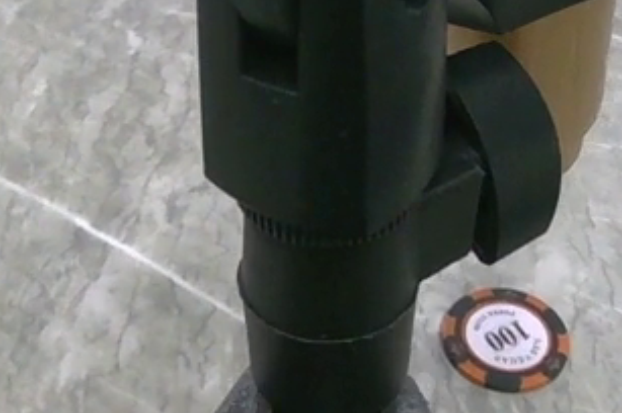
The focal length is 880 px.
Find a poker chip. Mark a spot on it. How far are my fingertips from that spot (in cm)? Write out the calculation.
Where the fingertips would meet: pixel (340, 391), depth ≈ 14.9 cm
Poker chip: pixel (501, 333), depth ≈ 27.4 cm
Forward = object depth − fingertip depth = 27.4 − 14.9 = 12.5 cm
Right of the fingertips ≈ 4.5 cm
Down from the fingertips ≈ -0.4 cm
Total distance = √(forward² + right² + down²) = √(12.5² + 4.5² + (-0.4)²) = 13.3 cm
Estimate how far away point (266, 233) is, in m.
0.106
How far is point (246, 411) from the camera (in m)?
0.120
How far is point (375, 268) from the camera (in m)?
0.107
